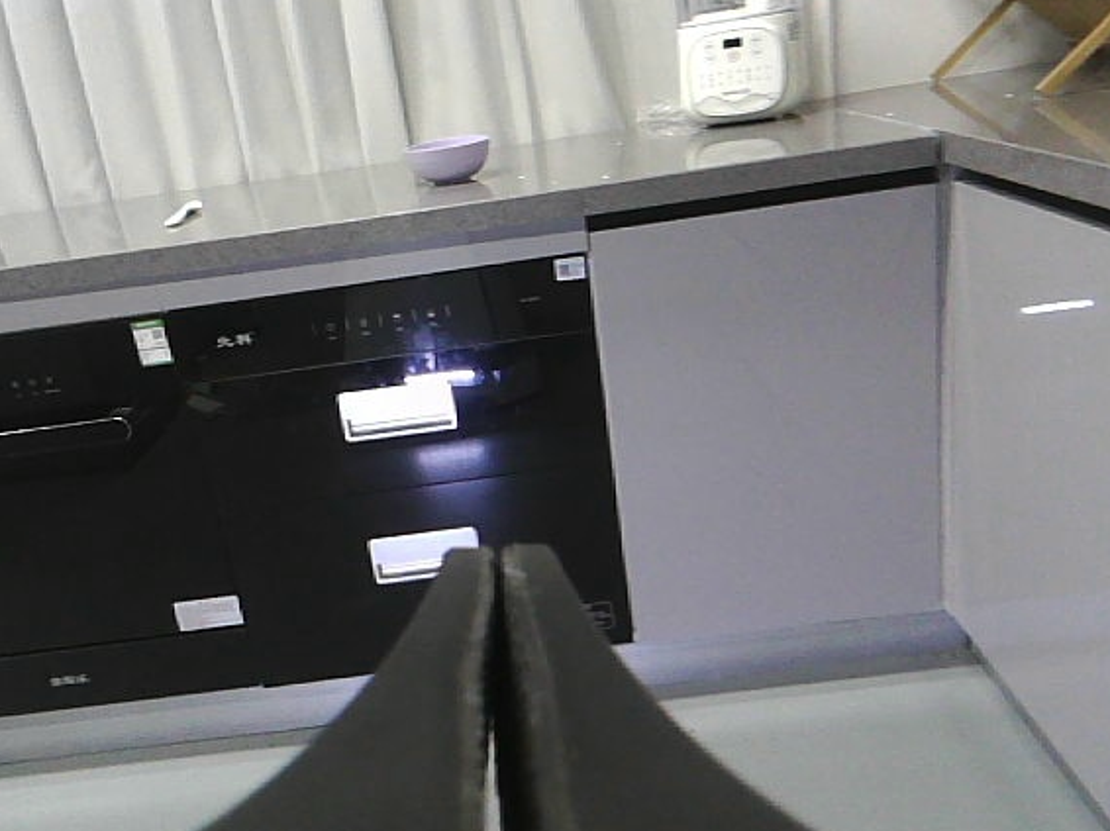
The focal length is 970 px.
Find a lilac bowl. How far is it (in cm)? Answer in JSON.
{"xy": [446, 159], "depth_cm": 142.3}
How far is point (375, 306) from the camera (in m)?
1.33
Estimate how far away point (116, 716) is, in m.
1.58
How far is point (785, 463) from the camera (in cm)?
140.5
